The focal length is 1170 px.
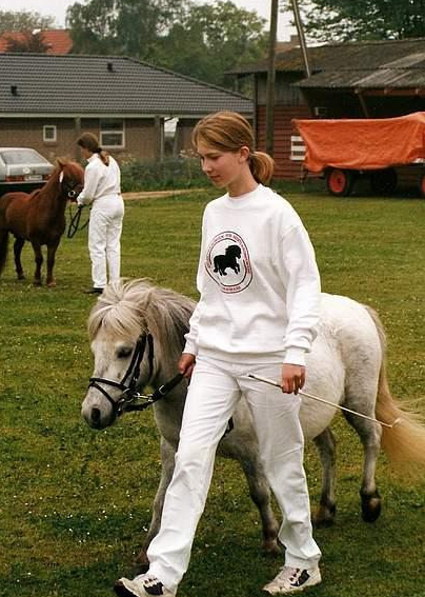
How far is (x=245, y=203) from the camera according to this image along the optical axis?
16.0ft

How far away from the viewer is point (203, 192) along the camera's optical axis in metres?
35.5

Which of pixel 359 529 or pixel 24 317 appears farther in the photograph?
pixel 24 317

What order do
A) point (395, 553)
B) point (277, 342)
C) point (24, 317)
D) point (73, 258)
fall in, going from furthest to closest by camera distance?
point (73, 258) → point (24, 317) → point (395, 553) → point (277, 342)

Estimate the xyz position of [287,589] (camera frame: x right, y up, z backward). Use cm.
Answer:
(33, -129, -516)

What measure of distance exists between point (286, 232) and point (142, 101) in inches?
1903

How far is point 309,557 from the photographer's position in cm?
517

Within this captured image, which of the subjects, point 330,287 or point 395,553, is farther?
point 330,287

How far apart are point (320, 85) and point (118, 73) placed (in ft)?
62.4

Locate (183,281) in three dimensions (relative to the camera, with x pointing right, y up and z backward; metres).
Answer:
(-0.40, 0.23, -16.01)

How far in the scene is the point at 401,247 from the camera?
20.6m

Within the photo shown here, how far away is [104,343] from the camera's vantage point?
5.11 meters

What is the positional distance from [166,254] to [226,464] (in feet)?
40.5

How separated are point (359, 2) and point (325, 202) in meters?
28.1

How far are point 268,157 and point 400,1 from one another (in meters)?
52.5

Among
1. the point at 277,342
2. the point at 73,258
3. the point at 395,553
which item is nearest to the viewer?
the point at 277,342

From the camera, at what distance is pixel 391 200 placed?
105ft

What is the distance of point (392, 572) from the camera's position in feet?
18.3

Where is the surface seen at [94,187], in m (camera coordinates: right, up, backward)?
(-1.49, 1.39, -14.71)

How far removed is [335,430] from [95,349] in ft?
11.6

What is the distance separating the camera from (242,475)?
7.20 m

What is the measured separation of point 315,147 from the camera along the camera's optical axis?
111ft

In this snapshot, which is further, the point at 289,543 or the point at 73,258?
the point at 73,258
